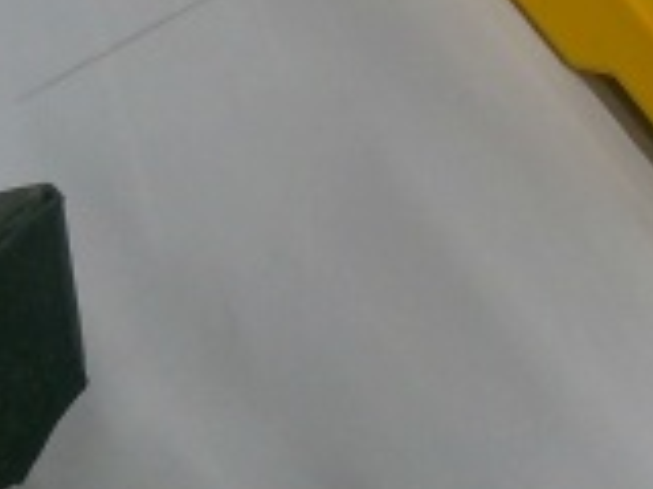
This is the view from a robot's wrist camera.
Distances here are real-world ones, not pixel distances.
| distance from pixel (312, 450) to pixel (336, 319) | 2.2 centimetres |
| pixel (336, 319) vs pixel (467, 218) farther | pixel (467, 218) |
| pixel (622, 124) depth (from camera) | 21.8 centimetres |
| distance camera to pixel (271, 67) | 15.7 centimetres |
| distance from camera to pixel (136, 438) | 11.7 centimetres |
| less depth (pixel (630, 197) vs pixel (312, 450)) | pixel (312, 450) |
